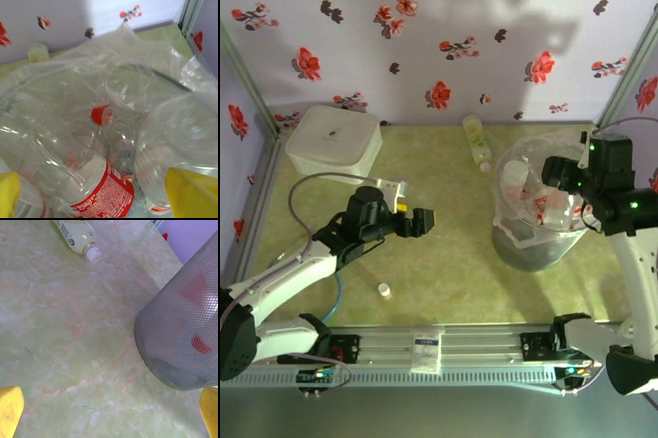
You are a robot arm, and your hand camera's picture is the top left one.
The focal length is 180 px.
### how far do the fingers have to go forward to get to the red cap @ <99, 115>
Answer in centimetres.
13.7

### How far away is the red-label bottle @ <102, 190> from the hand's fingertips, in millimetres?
90

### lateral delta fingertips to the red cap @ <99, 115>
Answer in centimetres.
right: 1.2

